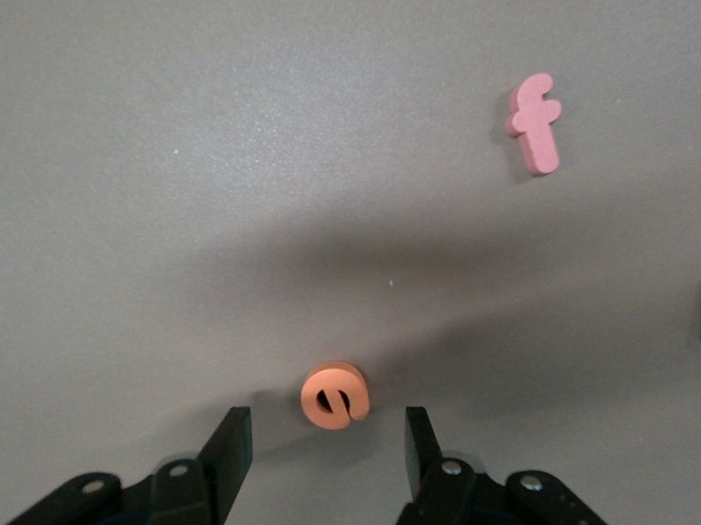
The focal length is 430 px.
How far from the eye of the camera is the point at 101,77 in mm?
146

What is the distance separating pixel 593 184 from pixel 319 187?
10.0 centimetres

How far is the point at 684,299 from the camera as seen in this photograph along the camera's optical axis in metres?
0.16

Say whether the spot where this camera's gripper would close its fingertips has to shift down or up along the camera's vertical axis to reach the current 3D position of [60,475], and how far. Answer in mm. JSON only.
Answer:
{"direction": "down", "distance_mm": 22}

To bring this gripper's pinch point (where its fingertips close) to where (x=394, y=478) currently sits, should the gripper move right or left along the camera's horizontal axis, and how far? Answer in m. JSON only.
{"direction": "right", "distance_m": 0.027}

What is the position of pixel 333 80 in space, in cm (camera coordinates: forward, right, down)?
(14.7, -0.7, -6.5)

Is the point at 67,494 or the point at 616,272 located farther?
the point at 616,272

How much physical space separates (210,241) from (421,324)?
85mm

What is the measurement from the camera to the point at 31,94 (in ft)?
0.48

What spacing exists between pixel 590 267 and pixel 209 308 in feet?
0.48

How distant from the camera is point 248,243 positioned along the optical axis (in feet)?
0.51

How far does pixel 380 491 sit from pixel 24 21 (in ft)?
0.71

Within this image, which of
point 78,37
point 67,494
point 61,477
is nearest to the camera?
point 67,494

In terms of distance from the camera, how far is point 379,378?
0.17m

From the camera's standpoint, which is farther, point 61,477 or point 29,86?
point 61,477

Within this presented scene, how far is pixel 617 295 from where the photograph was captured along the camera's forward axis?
0.16 metres

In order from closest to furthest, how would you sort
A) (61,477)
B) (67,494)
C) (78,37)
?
(67,494) < (78,37) < (61,477)

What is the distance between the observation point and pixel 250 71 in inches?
5.77

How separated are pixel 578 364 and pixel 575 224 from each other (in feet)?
0.18

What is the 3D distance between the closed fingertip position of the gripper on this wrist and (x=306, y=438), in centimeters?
1.2

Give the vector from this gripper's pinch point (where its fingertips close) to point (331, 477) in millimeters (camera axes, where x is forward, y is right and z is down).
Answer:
(9, 1, 24)

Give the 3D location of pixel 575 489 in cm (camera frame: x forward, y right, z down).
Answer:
(17.6, 9.3, 9.3)

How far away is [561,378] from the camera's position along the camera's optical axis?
6.59 inches

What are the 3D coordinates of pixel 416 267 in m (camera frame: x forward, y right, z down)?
(0.159, 0.024, 0.000)

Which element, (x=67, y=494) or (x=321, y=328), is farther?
(x=321, y=328)

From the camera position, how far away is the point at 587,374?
0.17 metres
